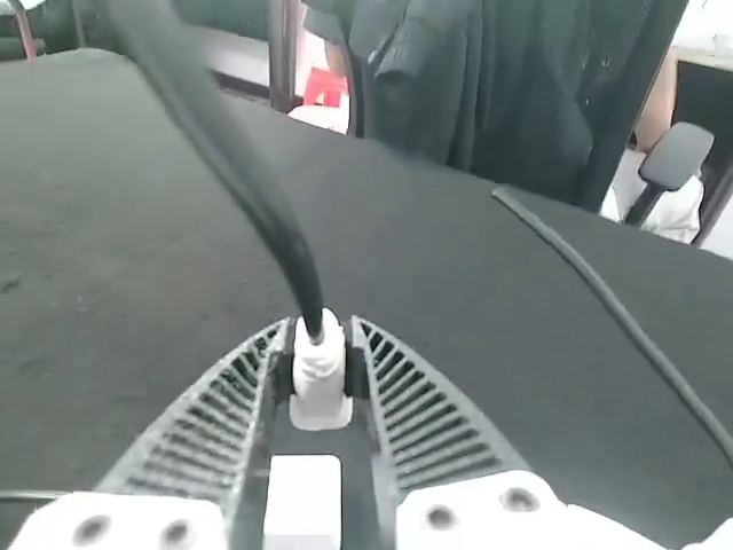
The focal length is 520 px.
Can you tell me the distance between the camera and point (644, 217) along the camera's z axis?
2.547ft

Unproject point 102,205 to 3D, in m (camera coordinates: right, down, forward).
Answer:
(-0.182, -0.043, 0.369)

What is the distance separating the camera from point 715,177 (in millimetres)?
1197

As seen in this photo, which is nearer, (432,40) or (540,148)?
(432,40)

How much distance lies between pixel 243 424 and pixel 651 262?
364mm

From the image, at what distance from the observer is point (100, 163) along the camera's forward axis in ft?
1.38

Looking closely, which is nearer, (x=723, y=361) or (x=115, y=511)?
(x=115, y=511)

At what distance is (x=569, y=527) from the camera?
2.89 inches

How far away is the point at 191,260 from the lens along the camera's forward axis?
32.3cm

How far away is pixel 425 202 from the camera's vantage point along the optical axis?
418mm

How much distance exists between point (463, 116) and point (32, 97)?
44.2cm

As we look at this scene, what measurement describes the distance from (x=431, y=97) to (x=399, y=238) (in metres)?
0.23

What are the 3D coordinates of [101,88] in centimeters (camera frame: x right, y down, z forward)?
(-28.0, -19.3, 56.6)

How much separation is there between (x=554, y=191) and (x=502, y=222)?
31.2cm

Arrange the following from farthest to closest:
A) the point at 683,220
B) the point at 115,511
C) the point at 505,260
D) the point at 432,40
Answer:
the point at 683,220 > the point at 432,40 > the point at 505,260 > the point at 115,511

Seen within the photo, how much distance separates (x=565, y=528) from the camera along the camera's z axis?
0.07 m

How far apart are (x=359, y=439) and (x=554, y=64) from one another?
49.4 centimetres

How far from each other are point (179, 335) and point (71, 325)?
0.06 meters

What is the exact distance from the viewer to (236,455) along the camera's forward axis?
0.09 metres

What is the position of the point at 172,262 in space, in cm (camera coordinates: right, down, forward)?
(-11.5, -0.3, 32.0)

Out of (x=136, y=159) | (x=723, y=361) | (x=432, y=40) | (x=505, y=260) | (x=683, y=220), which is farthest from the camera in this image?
(x=683, y=220)

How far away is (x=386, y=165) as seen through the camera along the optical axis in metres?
0.47

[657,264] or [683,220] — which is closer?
[657,264]
